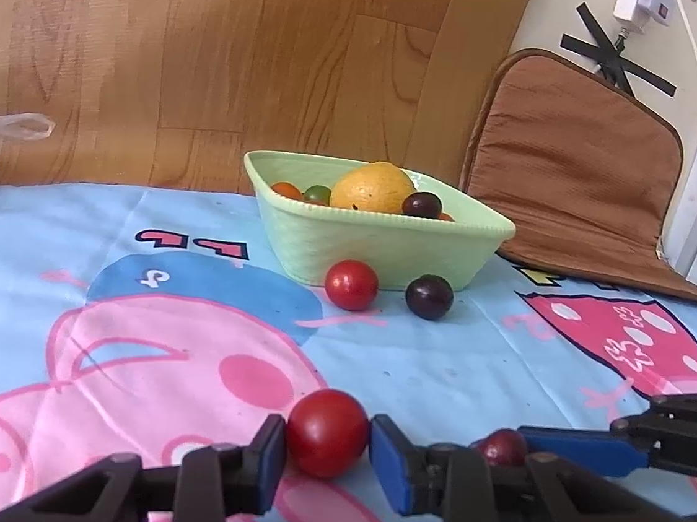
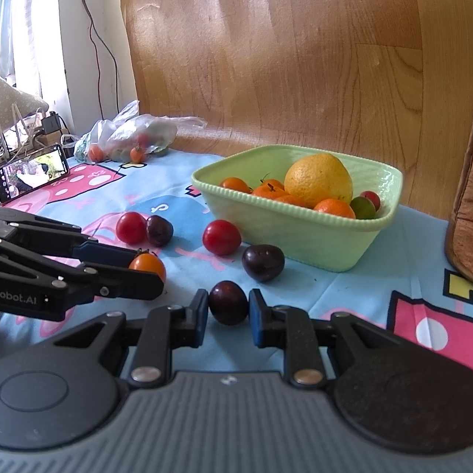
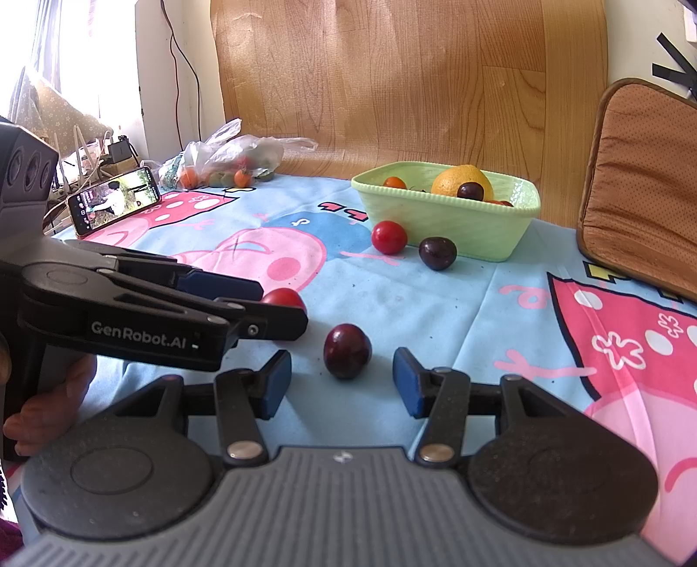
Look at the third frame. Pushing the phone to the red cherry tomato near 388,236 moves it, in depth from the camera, closer
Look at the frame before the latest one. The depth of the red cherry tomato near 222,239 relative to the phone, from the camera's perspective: closer.
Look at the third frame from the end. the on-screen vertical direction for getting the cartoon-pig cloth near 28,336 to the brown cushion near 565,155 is up
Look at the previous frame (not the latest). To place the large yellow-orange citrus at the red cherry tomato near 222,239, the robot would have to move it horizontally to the left in the image.
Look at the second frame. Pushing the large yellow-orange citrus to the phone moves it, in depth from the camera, farther
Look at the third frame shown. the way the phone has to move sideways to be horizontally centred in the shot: right.
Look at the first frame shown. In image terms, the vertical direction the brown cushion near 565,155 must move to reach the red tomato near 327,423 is down.
